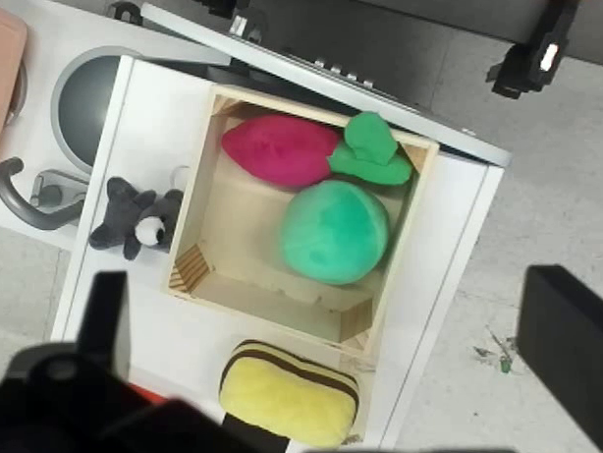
[request] Suppose the picture is reflected across a vertical line. Would the pink plush then sit to the right or left of the grey plush animal?
[reply] Left.
[request] From this camera angle, which side of the grey plush animal should you avoid searching to find the pink plush: right or left?
[reply] Left.
[request] Measuring in pixels up from the bottom edge of the photo, is the plush toy at a greater height than the green ball?
[reply] No.
